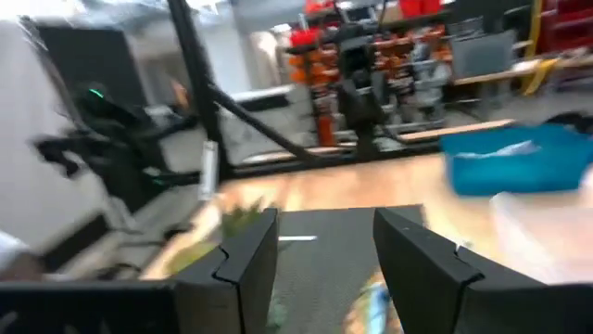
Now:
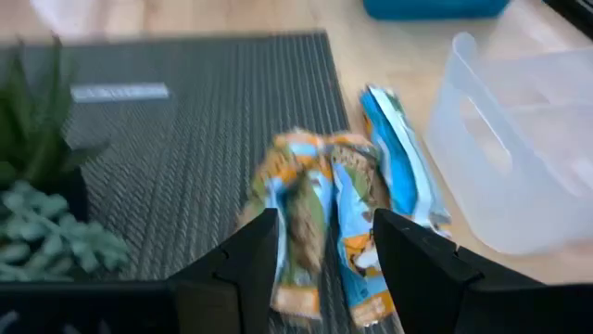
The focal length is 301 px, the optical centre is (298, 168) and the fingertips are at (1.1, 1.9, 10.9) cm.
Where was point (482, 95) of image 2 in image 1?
[518, 231]
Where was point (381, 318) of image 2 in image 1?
out of view
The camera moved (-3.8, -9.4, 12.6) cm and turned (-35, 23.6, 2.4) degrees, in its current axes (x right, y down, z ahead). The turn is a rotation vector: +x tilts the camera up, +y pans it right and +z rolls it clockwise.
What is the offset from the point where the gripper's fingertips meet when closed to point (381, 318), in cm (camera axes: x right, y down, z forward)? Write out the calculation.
In image 1: out of view, so can't triangulate
Depth by eye: about 17.3 cm
Right of the camera = (x - centre x) * depth / focal length = (381 - 298) * 17.3 / 301 = 4.8 cm
Down from the camera = (y - centre y) * depth / focal length = (318 - 168) * 17.3 / 301 = 8.6 cm
From the fingertips = (right, down, depth) - fingertips = (4.8, 8.6, 17.3) - (1.1, 1.9, 10.9) = (3.7, 6.7, 6.4) cm
Between the fingers? no
